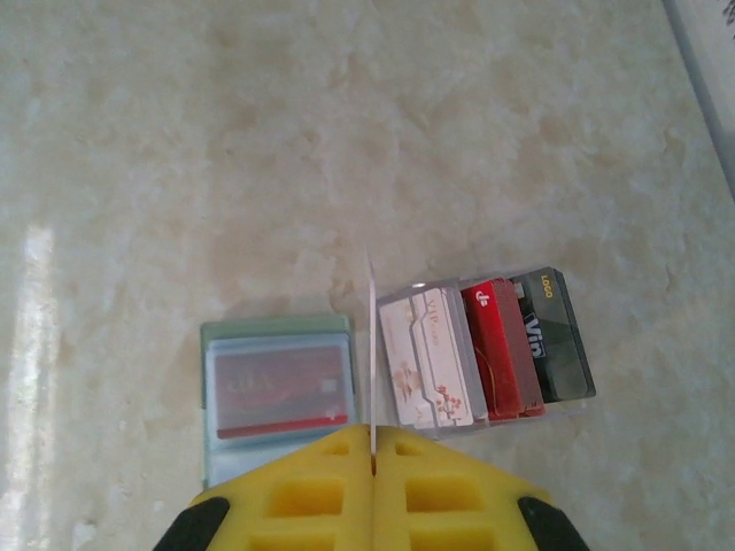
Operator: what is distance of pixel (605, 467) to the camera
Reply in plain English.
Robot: The camera is 0.354 meters from pixel (605, 467).
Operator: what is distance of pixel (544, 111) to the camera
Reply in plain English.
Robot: The camera is 0.444 meters from pixel (544, 111).
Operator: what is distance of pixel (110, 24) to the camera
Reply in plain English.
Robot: The camera is 0.363 meters from pixel (110, 24).
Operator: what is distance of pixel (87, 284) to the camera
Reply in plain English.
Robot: The camera is 0.305 meters from pixel (87, 284).
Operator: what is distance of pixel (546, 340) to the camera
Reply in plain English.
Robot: The camera is 0.301 meters from pixel (546, 340).
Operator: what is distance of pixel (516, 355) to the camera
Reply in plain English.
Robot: The camera is 0.291 meters from pixel (516, 355).
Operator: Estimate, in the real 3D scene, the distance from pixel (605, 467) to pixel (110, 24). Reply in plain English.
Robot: It comes to 0.533 meters.
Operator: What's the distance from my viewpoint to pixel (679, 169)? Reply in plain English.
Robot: It's 0.465 meters away.
